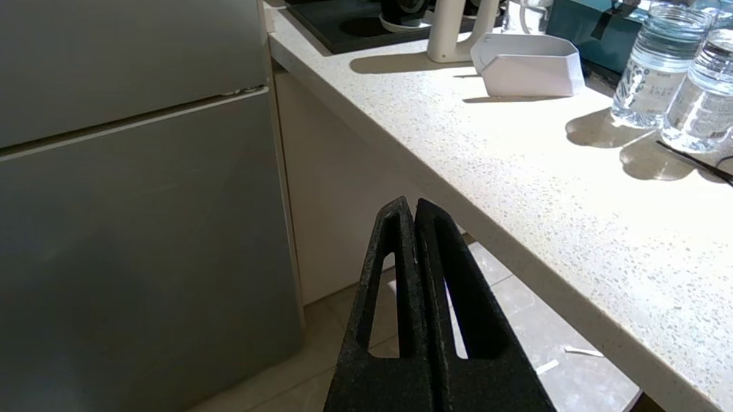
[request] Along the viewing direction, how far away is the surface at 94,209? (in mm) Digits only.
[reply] 758
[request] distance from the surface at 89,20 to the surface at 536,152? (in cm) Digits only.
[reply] 58.6
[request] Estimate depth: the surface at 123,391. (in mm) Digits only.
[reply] 1014
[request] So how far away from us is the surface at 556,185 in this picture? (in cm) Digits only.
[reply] 52.5
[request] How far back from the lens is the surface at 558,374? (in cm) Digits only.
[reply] 126.8
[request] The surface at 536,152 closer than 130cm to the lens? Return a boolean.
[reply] True
